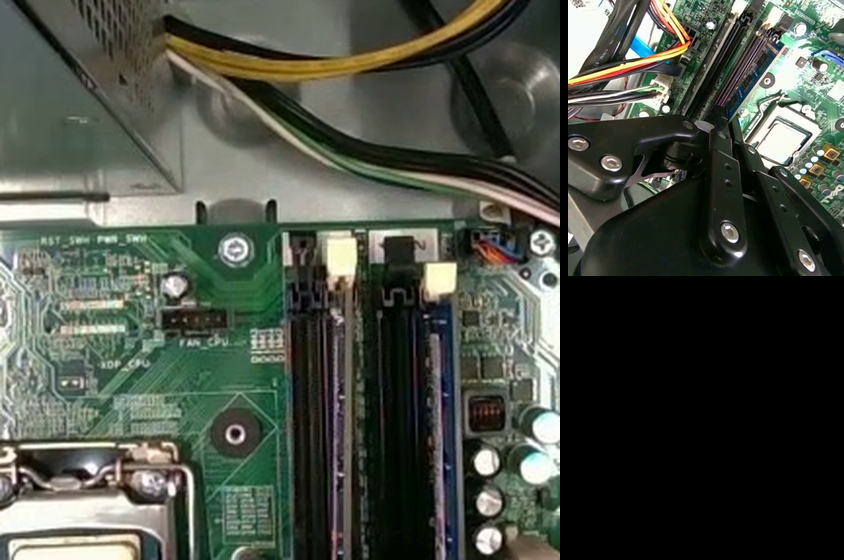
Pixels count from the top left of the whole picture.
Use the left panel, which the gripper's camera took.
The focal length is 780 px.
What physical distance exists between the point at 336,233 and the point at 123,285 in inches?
2.03

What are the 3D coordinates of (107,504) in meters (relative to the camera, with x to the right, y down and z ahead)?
(-0.040, 0.052, 0.177)

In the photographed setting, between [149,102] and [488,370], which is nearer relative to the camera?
[149,102]

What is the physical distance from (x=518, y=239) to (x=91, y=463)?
11.3cm

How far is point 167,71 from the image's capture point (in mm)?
173

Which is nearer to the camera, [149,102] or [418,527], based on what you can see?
[149,102]

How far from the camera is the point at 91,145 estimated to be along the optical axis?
13.5cm

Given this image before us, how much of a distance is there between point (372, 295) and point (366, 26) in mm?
73

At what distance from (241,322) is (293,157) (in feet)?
0.144

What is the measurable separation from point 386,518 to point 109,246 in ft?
0.296

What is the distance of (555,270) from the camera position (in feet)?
0.604

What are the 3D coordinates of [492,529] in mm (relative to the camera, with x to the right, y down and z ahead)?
(48, 56, 170)

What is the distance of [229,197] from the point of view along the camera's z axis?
19.5cm

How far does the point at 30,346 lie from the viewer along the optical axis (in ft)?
0.601

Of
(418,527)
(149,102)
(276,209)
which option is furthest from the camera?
(276,209)

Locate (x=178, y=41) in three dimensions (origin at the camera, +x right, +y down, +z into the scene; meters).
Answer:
(-0.022, -0.052, 0.173)

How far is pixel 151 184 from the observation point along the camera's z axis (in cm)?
17.7

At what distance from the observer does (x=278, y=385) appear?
0.183m

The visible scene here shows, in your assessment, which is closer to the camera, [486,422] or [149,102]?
[149,102]

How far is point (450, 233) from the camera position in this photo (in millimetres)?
185

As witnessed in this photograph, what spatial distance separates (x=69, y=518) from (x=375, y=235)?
3.74 inches

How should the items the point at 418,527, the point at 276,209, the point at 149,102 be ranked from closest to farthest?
the point at 149,102
the point at 418,527
the point at 276,209

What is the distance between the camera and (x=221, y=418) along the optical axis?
18.2 centimetres
